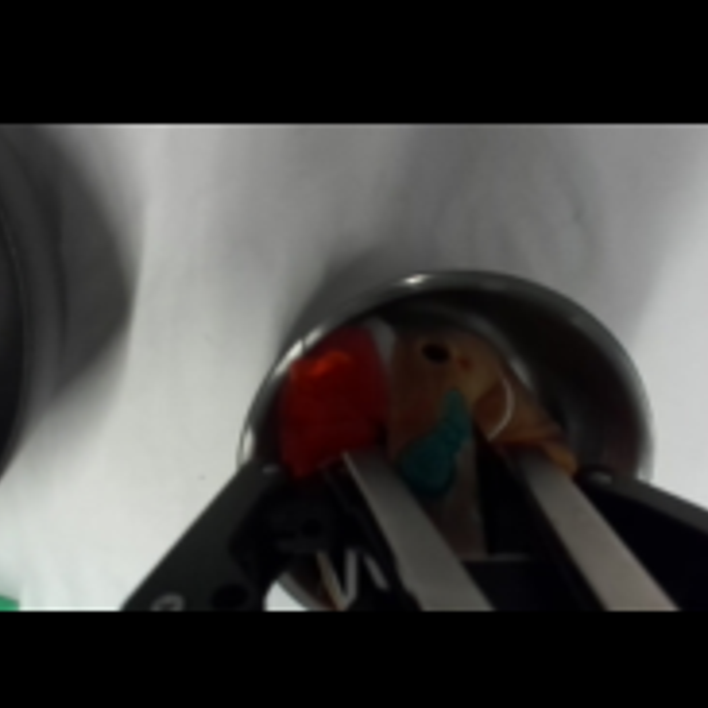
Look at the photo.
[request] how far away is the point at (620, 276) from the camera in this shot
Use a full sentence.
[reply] As far as I can tell, the point at (620, 276) is 17.9 cm from the camera.
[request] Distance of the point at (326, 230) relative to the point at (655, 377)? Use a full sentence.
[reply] Going straight from the point at (655, 377) to the point at (326, 230) covers 14.1 cm.
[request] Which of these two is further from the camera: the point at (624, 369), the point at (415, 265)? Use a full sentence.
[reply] Between the point at (624, 369) and the point at (415, 265), the more distant from the lens is the point at (415, 265).
